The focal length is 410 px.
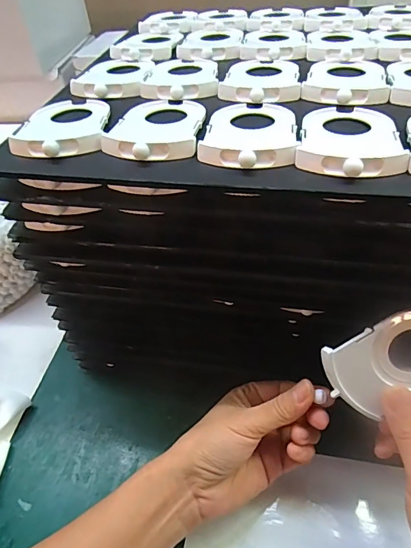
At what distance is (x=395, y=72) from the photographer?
0.309 meters

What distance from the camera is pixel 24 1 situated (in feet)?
1.969

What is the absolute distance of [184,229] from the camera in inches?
10.74

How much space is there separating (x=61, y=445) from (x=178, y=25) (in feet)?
1.405

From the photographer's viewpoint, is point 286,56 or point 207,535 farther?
point 286,56

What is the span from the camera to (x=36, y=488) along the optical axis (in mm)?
345

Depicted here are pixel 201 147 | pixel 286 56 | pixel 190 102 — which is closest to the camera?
pixel 201 147

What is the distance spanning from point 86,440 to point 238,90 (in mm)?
319

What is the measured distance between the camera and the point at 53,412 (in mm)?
391

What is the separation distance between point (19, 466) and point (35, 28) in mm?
620

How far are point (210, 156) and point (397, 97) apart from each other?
0.463ft

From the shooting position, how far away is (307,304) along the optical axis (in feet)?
0.978

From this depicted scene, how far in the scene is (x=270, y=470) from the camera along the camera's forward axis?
30.7cm

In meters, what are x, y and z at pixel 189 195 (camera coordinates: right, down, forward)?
(-0.010, -0.049, 0.259)

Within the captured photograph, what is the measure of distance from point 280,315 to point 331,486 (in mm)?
146

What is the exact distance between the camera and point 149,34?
0.434m

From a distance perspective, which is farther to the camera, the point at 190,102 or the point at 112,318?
the point at 112,318

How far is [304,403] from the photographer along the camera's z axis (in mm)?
281

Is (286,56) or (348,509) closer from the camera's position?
(348,509)

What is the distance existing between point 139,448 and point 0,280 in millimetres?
241

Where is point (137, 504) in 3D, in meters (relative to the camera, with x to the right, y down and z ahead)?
(-0.045, 0.154, 0.276)

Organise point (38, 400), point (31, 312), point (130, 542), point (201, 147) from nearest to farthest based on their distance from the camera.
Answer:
point (201, 147) < point (130, 542) < point (38, 400) < point (31, 312)

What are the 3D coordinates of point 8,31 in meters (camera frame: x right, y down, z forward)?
(-0.298, -0.366, 0.621)
